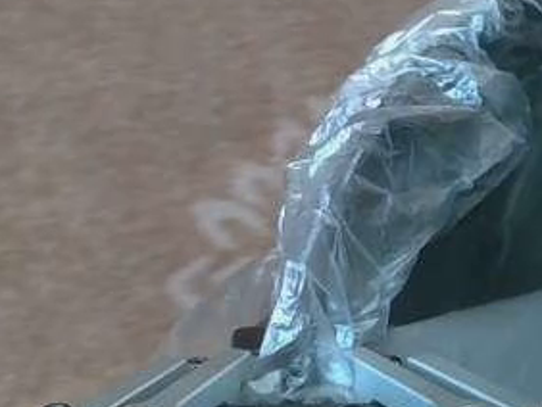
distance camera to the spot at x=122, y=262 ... 50.5 centimetres.
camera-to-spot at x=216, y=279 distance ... 51.3 centimetres.
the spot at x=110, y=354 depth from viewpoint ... 47.5 centimetres.
